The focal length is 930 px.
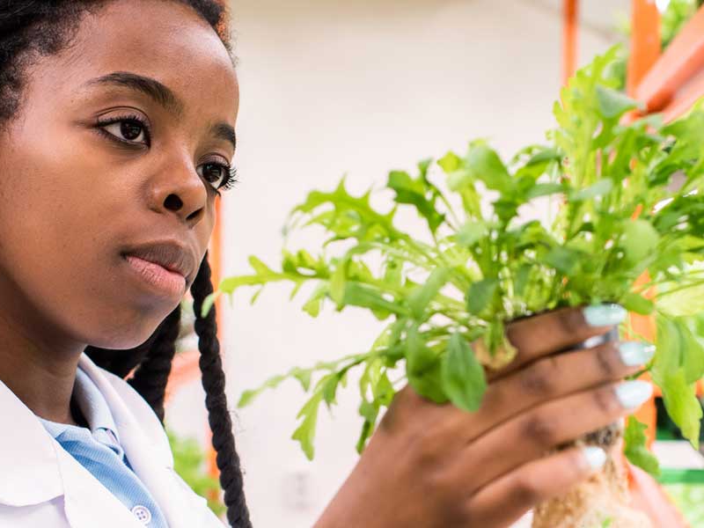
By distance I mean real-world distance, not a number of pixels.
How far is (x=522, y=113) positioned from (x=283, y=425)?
7.40 ft

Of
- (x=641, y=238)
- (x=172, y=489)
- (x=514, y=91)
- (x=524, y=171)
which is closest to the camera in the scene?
(x=641, y=238)

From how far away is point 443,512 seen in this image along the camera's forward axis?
78 cm

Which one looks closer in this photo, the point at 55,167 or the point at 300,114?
the point at 55,167

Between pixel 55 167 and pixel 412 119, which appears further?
pixel 412 119

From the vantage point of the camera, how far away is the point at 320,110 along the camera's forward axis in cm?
534

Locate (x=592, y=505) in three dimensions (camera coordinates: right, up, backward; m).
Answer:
(0.22, -0.22, -0.84)

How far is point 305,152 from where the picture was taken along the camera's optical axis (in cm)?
534

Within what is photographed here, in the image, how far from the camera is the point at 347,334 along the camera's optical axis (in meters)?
5.34

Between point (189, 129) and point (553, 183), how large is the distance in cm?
34

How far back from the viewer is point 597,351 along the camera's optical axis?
78 centimetres

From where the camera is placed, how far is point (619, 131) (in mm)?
801

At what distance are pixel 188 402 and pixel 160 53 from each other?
4431mm

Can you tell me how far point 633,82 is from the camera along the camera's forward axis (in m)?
2.20

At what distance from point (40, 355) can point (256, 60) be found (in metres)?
4.54

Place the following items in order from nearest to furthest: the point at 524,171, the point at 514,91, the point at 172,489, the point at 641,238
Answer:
the point at 641,238
the point at 524,171
the point at 172,489
the point at 514,91

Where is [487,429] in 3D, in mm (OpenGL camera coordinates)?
(115, -140, -777)

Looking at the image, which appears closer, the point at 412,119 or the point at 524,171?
the point at 524,171

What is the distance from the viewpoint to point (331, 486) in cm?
530

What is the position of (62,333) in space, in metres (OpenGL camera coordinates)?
(-0.28, -0.07, -0.95)

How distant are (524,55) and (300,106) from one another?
4.36 feet

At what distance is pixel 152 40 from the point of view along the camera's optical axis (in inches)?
34.1

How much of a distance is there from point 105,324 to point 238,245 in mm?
4534
